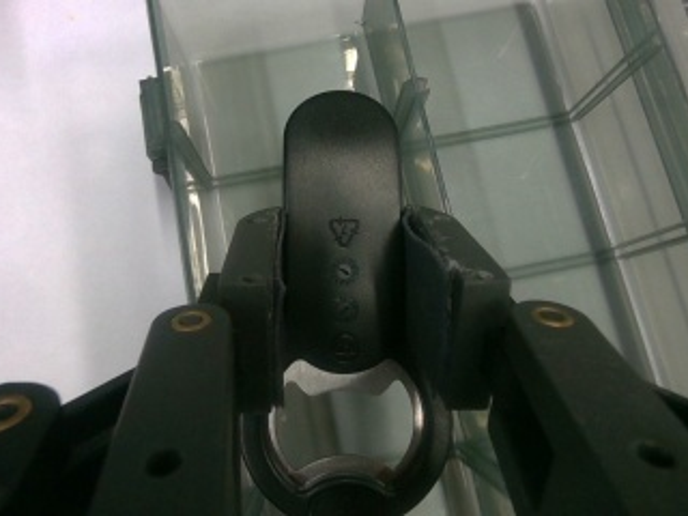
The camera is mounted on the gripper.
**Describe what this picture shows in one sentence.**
A black gripper holds a black bottle opener with a metal insert above a clear, divided plastic box on a white surface.

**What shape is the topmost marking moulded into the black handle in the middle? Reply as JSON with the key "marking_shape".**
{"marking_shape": "triangle"}

**Need depth of the spot at pixel (383, 74) from the camera. Answer in centimeters.**
Maybe 16.1 cm.

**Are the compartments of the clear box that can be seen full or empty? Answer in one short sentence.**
The visible compartments look empty.

**Depth comparison between the spot at pixel (11, 91) and the black bottle opener near (342, 194): which is farther?**
It's the spot at pixel (11, 91).

